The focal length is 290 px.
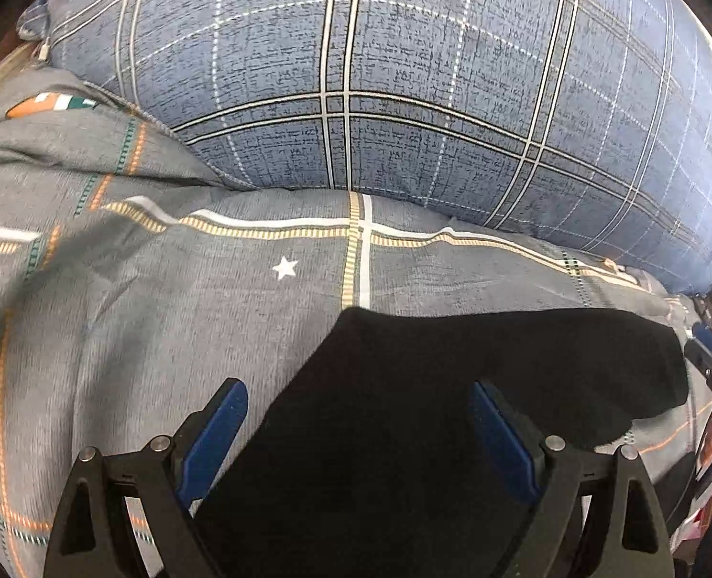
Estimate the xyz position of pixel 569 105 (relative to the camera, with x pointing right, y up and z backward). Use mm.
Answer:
(170, 148, -153)

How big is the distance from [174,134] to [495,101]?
23.7 cm

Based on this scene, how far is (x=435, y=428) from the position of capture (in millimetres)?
125

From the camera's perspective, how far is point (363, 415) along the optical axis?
5.00 inches

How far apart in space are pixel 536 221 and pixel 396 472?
260mm

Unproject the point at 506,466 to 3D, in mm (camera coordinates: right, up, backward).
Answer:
(48, -56, -71)

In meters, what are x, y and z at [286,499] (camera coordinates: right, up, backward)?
(-0.031, -0.092, -0.102)

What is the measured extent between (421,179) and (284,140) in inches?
4.33

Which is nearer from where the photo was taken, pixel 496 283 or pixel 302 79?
pixel 302 79

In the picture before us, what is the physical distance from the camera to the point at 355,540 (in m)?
0.09

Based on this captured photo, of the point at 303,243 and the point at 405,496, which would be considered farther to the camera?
the point at 303,243

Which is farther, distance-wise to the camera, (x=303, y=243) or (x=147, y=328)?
(x=303, y=243)

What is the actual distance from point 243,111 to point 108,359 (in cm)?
17.7

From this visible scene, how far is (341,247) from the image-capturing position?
0.20 m

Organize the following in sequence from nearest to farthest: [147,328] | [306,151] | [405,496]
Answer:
[405,496] → [147,328] → [306,151]

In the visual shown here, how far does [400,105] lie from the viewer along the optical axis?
168mm

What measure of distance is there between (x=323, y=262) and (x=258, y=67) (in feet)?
0.46

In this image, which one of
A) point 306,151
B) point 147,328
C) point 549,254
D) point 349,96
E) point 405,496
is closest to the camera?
point 405,496

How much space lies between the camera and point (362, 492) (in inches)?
4.18

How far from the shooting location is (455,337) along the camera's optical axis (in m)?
0.16

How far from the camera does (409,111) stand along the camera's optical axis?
17.1cm

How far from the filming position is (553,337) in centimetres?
15.7

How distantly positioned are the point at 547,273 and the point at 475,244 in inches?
3.15
